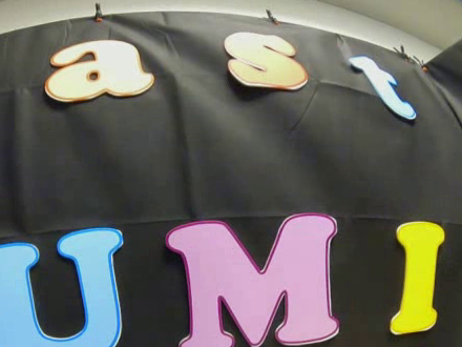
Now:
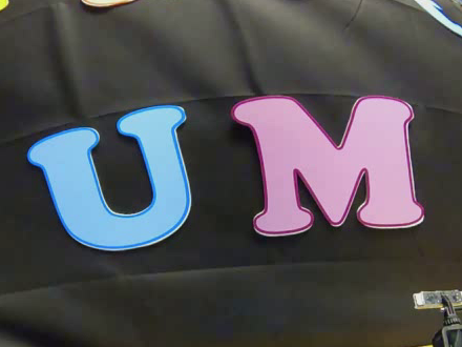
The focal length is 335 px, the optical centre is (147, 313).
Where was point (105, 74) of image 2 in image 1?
[53, 184]
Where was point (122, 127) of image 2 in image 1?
[61, 248]
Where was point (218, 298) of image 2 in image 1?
out of view
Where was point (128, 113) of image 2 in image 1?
[69, 232]
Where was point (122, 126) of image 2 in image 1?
[62, 247]
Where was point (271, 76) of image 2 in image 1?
[206, 198]
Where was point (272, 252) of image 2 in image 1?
out of view
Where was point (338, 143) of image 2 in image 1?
[262, 267]
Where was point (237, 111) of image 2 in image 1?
[171, 238]
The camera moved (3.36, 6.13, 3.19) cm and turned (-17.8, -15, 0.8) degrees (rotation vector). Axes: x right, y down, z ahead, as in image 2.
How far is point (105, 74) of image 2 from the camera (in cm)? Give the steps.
Match in image 1: (53, 184)
Lens distortion: too large to triangulate
Depth by eye ≈ 47.6 cm
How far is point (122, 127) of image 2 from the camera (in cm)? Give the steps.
Match in image 1: (61, 248)
Lens distortion: too large to triangulate
Depth by eye ≈ 53.1 cm
